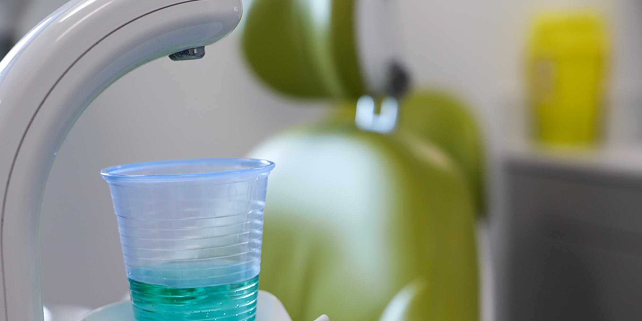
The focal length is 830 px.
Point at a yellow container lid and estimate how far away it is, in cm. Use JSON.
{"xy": [568, 34], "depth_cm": 135.3}
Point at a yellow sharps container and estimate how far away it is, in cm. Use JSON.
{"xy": [568, 77], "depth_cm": 135.5}
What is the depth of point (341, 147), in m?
0.735
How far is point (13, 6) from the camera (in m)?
0.858
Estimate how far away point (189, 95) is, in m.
1.009
